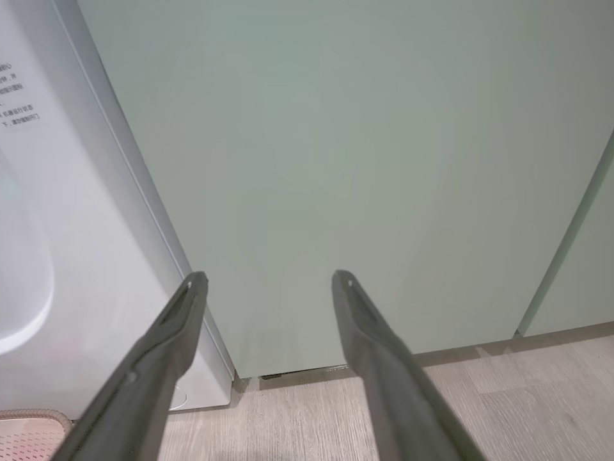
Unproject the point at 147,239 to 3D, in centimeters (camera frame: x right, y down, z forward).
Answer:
(-16.0, 0.8, 29.9)

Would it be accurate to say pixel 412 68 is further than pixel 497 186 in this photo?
No

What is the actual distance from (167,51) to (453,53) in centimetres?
21.3

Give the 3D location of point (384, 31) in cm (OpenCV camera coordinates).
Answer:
(5.5, -14.2, 24.2)

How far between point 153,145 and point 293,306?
0.806 feet

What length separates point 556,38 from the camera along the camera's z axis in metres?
0.27

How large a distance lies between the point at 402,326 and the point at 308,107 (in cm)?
33.0

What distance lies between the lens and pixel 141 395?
0.06m

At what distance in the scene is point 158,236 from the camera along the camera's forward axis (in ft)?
1.02

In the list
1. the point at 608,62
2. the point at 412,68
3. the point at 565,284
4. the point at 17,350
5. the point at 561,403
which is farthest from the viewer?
the point at 561,403

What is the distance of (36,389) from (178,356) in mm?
553

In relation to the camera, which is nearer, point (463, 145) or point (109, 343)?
point (463, 145)

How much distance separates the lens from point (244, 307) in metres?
0.38

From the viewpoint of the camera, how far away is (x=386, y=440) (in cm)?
6.4

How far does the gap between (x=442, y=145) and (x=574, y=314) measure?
0.40m

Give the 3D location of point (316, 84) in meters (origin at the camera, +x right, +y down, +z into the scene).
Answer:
(0.007, -0.112, 0.253)

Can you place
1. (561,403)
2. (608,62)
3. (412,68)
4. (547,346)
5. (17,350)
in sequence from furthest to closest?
(547,346)
(561,403)
(17,350)
(608,62)
(412,68)

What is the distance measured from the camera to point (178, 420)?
0.52 m

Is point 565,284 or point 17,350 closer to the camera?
point 17,350

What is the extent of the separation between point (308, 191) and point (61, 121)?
210mm

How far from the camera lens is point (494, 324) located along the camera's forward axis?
1.585 ft

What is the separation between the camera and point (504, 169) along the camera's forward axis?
329 mm

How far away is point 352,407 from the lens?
52.4cm
